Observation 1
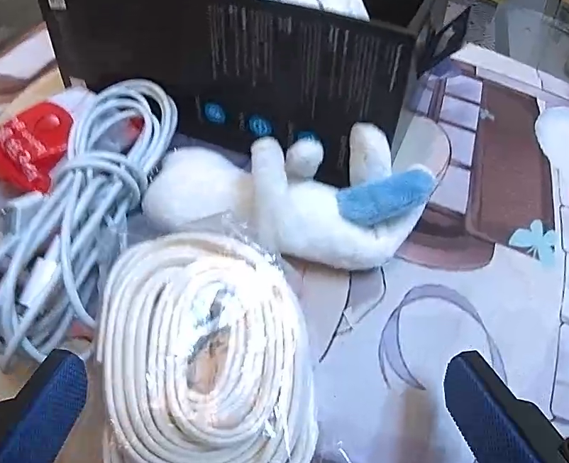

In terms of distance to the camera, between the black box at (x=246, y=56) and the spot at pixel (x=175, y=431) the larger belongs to the black box at (x=246, y=56).
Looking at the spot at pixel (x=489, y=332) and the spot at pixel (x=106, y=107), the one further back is the spot at pixel (x=106, y=107).
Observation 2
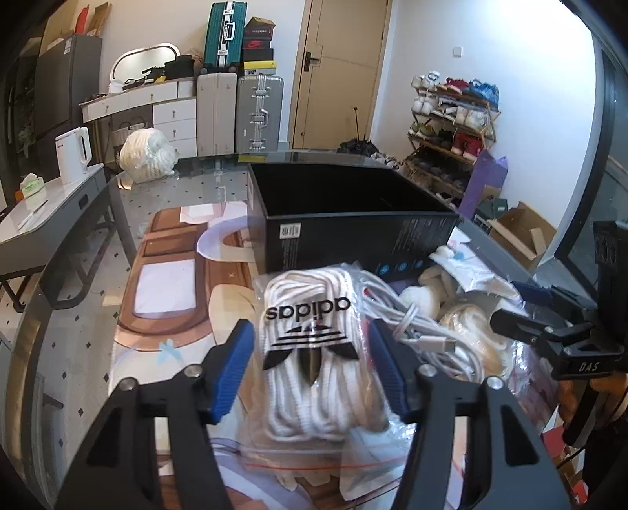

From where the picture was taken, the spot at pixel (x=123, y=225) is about 41.4 centimetres away.
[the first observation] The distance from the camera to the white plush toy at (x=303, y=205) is 13.8 centimetres.
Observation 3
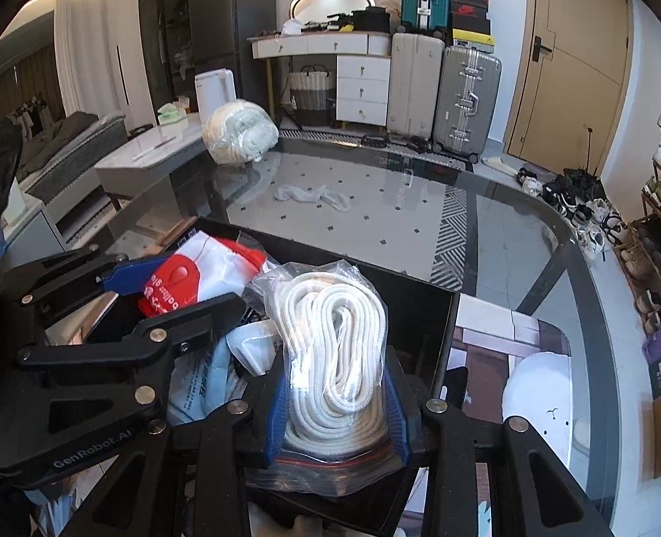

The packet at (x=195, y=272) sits 12.9 centimetres from the camera.
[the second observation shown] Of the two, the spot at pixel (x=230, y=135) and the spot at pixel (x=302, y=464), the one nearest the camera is the spot at pixel (x=302, y=464).
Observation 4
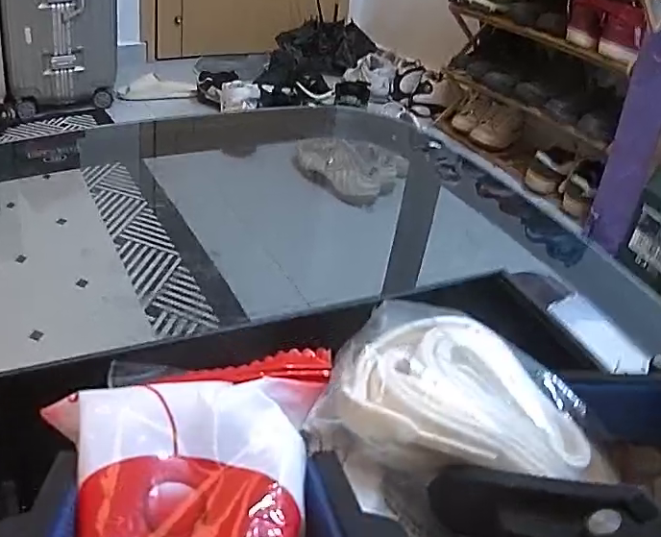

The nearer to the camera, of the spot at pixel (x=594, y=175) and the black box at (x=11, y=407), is the black box at (x=11, y=407).
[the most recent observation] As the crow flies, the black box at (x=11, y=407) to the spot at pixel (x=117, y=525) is 5.4 centimetres.
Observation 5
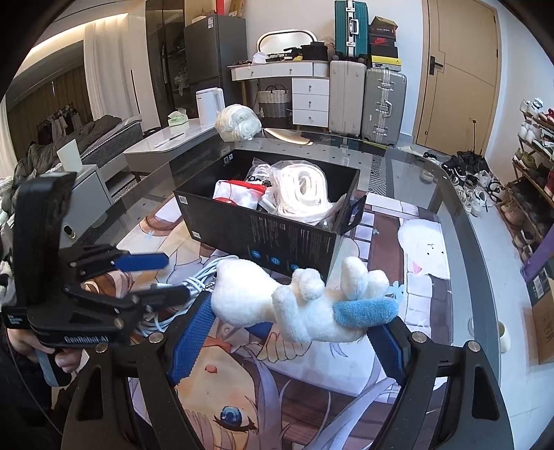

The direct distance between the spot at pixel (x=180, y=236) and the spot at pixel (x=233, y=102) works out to 225.6 centimetres.
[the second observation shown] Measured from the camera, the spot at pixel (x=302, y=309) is 12.4 centimetres away.
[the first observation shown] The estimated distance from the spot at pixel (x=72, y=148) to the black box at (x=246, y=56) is 7.5 centimetres.
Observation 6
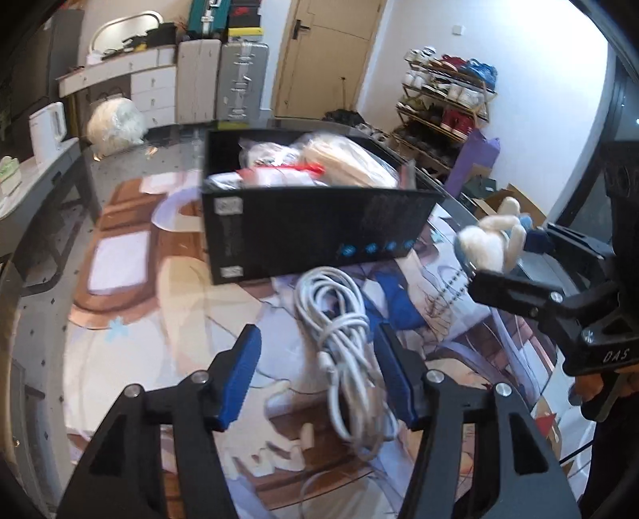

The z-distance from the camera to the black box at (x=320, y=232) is 16.1 centimetres.
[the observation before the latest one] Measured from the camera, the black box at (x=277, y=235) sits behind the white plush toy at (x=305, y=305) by 8.7 centimetres.
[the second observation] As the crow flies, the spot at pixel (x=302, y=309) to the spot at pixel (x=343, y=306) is 2.1 centimetres.
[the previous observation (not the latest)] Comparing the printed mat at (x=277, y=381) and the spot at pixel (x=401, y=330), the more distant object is the printed mat at (x=277, y=381).
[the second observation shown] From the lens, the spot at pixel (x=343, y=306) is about 12.4 centimetres away.
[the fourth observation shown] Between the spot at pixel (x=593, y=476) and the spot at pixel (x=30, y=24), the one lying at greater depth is the spot at pixel (x=30, y=24).
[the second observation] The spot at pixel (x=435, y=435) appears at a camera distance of 4.5 centimetres.
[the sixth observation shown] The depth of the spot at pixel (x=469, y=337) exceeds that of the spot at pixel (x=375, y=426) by 7.8 centimetres.
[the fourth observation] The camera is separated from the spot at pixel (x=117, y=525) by 9.1 centimetres.
